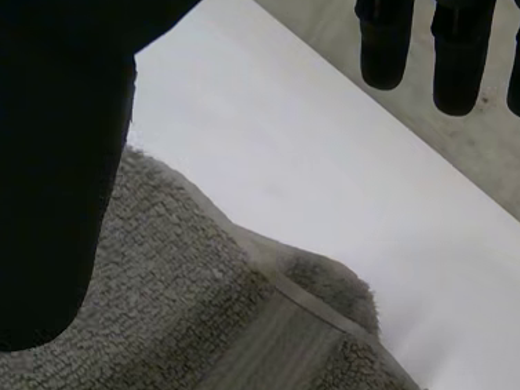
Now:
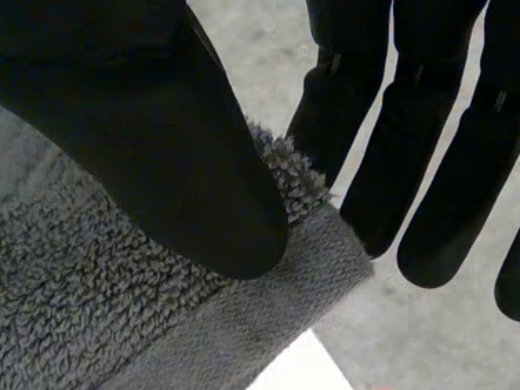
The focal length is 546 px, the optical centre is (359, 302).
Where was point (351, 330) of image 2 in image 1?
out of view
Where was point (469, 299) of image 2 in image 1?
out of view
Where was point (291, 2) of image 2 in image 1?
out of view
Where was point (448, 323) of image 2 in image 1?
out of view
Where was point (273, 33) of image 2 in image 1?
out of view
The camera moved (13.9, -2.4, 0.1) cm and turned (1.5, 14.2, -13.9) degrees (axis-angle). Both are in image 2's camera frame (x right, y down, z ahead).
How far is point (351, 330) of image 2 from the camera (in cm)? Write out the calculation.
Match in image 1: out of view, so can't triangulate
Estimated depth ≈ 64.9 cm
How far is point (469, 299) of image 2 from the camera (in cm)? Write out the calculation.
Match in image 1: out of view, so can't triangulate
Estimated depth ≈ 60.5 cm
